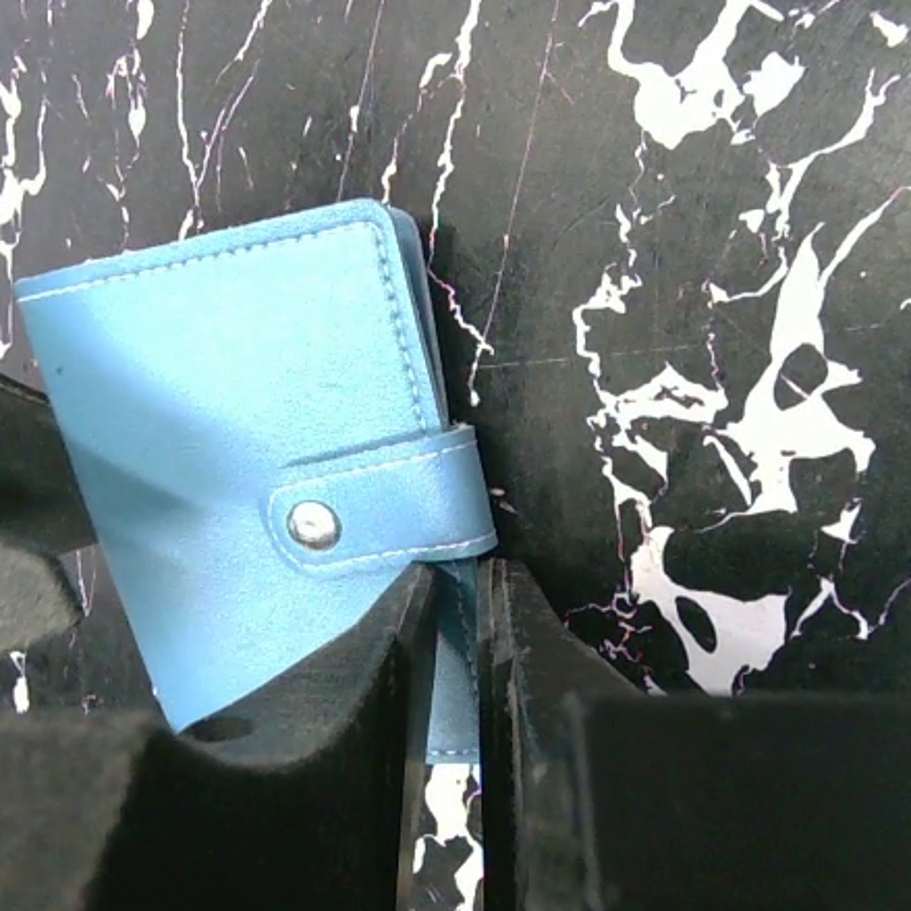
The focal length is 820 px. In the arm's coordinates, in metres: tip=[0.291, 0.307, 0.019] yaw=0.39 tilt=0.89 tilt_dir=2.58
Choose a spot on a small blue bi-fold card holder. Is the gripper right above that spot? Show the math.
Small blue bi-fold card holder: at (241, 376)
Spot straight below the gripper: (459, 574)
Error right in the picture ≈ -0.031 m
Error up in the picture ≈ 0.035 m
Picture right, in the arm's axes = (cos(yaw), sin(yaw)) = (cos(0.39), sin(0.39)) = (0.925, 0.380)
Picture up, in the arm's axes = (-sin(yaw), cos(yaw)) = (-0.380, 0.925)
Move = error right · picture right + error up · picture up = -0.031 · (0.925, 0.380) + 0.035 · (-0.380, 0.925) = (-0.042, 0.021) m
Goal = tip + move = (0.291, 0.307) + (-0.042, 0.021) = (0.249, 0.328) m
Distance to move = √((-0.042)² + 0.021²) = 0.047 m
Lined up (within 0.02 m)? 0.047 ≥ 0.02, so no
